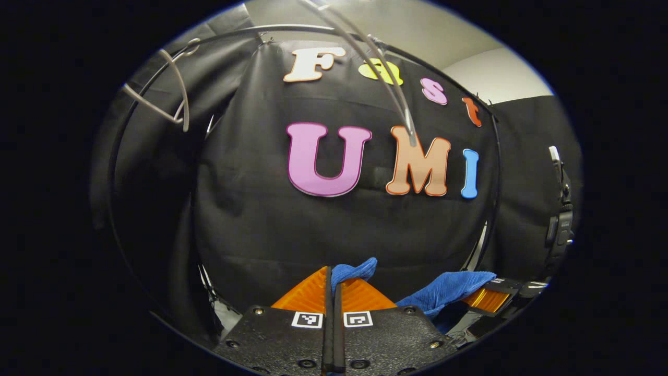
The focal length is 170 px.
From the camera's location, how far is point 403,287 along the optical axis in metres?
0.58

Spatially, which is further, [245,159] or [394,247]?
[394,247]

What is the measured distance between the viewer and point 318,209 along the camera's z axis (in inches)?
22.43

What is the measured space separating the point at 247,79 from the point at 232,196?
0.58 m

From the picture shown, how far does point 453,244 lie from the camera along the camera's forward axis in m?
0.58

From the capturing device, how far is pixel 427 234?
0.61m

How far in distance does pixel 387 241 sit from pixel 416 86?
0.84 m

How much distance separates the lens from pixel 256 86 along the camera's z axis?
52.1 centimetres

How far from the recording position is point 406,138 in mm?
571

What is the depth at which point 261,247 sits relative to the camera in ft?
1.71

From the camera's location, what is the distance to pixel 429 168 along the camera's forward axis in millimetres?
592

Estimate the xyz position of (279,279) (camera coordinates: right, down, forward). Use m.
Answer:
(-0.200, 0.378, 0.521)

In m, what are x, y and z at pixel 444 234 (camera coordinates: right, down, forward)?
(0.504, 0.223, 0.602)

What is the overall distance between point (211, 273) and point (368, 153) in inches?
33.19

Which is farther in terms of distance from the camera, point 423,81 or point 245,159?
point 423,81

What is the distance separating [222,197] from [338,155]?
17.66 inches

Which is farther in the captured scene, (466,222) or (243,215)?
(466,222)

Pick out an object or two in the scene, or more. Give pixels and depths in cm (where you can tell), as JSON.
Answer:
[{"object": "black cloth wall", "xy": [313, 230], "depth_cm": 56.2}, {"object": "bare grey wire hanger", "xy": [376, 62]}]
